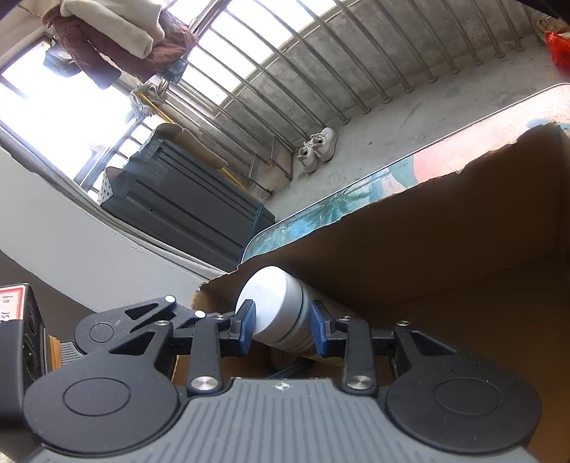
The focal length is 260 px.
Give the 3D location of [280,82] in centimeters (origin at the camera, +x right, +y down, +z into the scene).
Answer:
(-2.0, -95.2, 138.2)

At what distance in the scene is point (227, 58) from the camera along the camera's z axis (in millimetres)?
1291

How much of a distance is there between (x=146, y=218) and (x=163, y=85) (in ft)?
3.536

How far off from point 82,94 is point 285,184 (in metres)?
1.630

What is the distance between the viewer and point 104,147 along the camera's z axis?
1.299 metres

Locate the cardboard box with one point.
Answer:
[445, 256]

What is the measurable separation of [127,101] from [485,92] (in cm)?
217.4

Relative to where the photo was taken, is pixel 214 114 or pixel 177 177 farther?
pixel 214 114

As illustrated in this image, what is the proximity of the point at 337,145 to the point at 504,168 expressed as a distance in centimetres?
145.6

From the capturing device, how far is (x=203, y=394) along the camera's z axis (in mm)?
51

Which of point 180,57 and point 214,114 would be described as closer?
point 180,57

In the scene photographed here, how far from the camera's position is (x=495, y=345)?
12.9 centimetres

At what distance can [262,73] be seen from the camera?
135.7cm

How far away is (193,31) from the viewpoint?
103.1 cm

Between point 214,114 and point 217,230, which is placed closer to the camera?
point 217,230

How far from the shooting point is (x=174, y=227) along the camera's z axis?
3.283ft

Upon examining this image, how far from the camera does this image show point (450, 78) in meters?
1.005

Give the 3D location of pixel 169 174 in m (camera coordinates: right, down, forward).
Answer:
(-0.482, -0.279, 1.012)
